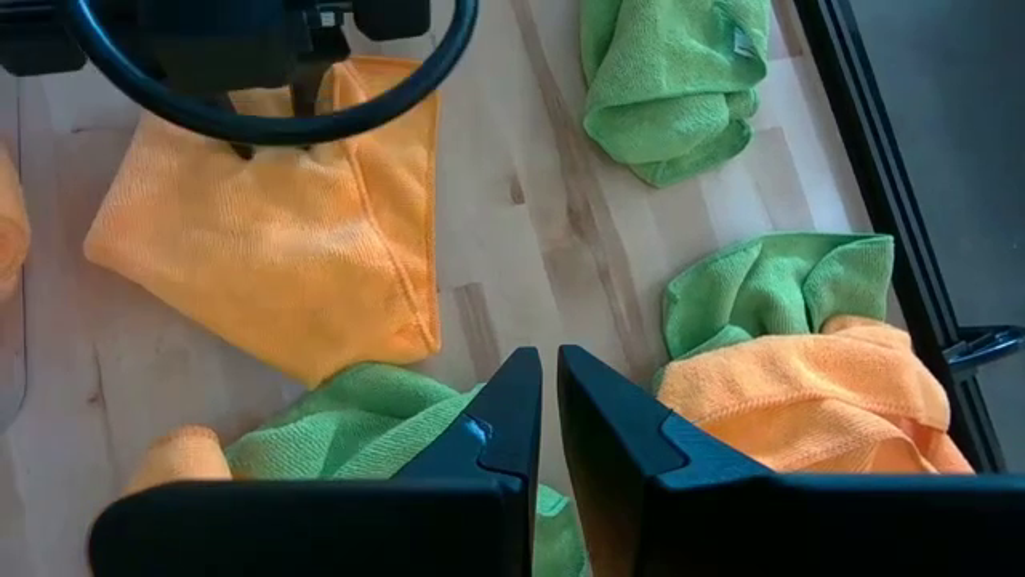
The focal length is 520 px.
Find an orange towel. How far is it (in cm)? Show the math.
Position in the image: (276, 242)
Opposite edges: (89, 259), (432, 238)
Size in pixels = sqrt((432 - 89)^2 + (259 - 238)^2) = 344 px
Actual size: about 19.0 cm
Distance = focal length * actual size / size in pixels = 520 * 19.0 / 344 = 28.7 cm
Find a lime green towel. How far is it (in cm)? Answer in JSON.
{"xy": [788, 279], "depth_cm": 36.7}
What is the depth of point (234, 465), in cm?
25.6
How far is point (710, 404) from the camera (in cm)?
29.2
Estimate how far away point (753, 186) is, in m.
0.390
